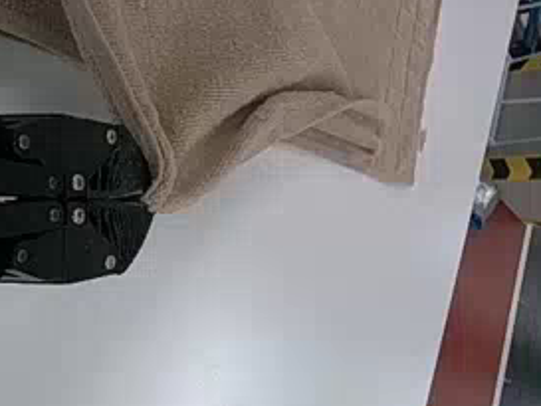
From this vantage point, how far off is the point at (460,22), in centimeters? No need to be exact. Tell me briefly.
Estimated at 52 cm.
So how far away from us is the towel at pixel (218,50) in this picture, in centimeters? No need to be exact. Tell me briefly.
Estimated at 30 cm.
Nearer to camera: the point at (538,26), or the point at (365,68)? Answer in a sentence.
The point at (365,68) is nearer.
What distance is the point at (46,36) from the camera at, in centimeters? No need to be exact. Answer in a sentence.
The point at (46,36) sits about 23 cm away.
